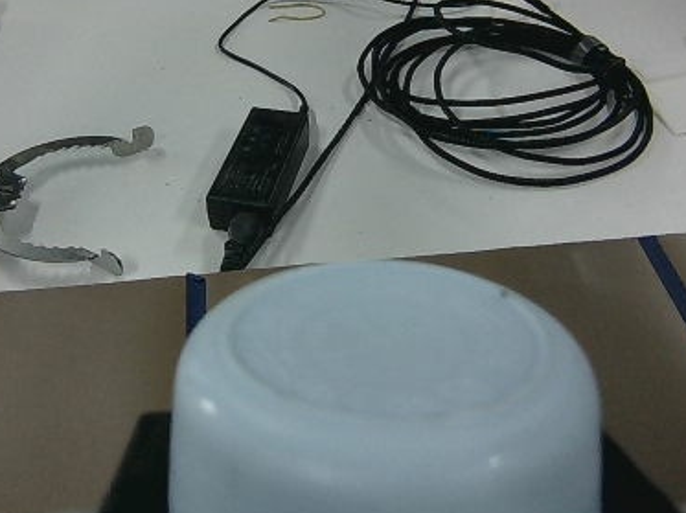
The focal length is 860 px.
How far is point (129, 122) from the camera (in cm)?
68.4
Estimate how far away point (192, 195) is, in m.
0.611
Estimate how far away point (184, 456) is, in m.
0.111
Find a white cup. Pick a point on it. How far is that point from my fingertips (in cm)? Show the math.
Where the fingertips would meet: at (364, 451), depth: about 16.0 cm
White cup: at (385, 423), depth: about 10.1 cm
Ahead = object depth - fingertip depth = 10.1 - 16.0 = -5.9 cm
Right of the fingertips: about -0.2 cm
Down from the fingertips: about -2.5 cm
Distance = sqrt(ahead^2 + right^2 + down^2) = sqrt((-5.9)^2 + (-0.2)^2 + (-2.5)^2) = 6.4 cm
